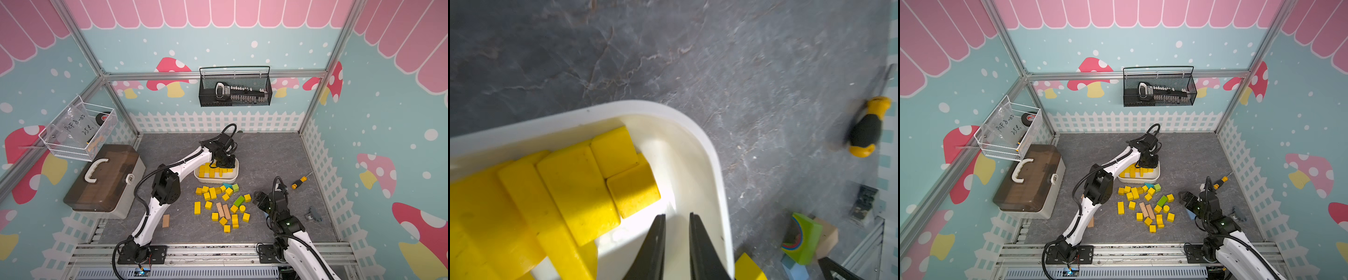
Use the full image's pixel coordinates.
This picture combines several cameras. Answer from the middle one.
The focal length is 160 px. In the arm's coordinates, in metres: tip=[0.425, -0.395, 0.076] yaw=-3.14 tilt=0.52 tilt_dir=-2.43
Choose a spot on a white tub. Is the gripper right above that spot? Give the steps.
White tub: pixel (707, 150)
Spot straight below the gripper: (651, 185)
Offset right in the image ≈ 0.016 m
Offset up in the image ≈ 0.044 m
Image right, in the arm's axes = (cos(yaw), sin(yaw)) = (cos(-3.14), sin(-3.14)) = (-1.000, -0.002)
Image up, in the arm's axes = (-sin(yaw), cos(yaw)) = (0.002, -1.000)
Move = offset right × image right + offset up × image up = 0.016 × (-1.000, -0.002) + 0.044 × (0.002, -1.000) = (-0.016, -0.044) m
New position = tip + move = (0.425, -0.395) + (-0.016, -0.044) = (0.409, -0.439) m
Length of the move = √((-0.016)² + (-0.044)²) = 0.047 m
Lined up (within 0.02 m)? 0.047 ≥ 0.02, so no
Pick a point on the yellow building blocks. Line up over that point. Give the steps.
Yellow building blocks: pixel (576, 191)
Spot straight below the gripper: (651, 185)
Offset right in the image ≈ -0.055 m
Offset up in the image ≈ 0.018 m (measured parallel to the ground, though from here the point appears below the landing spot)
Image right, in the arm's axes = (cos(yaw), sin(yaw)) = (cos(-3.14), sin(-3.14)) = (-1.000, -0.002)
Image up, in the arm's axes = (-sin(yaw), cos(yaw)) = (0.002, -1.000)
Move = offset right × image right + offset up × image up = -0.055 × (-1.000, -0.002) + 0.018 × (0.002, -1.000) = (0.055, -0.018) m
New position = tip + move = (0.425, -0.395) + (0.055, -0.018) = (0.480, -0.413) m
Length of the move = √(0.055² + (-0.018)²) = 0.058 m
Already lined up (within 0.02 m)? 0.058 ≥ 0.02, so no
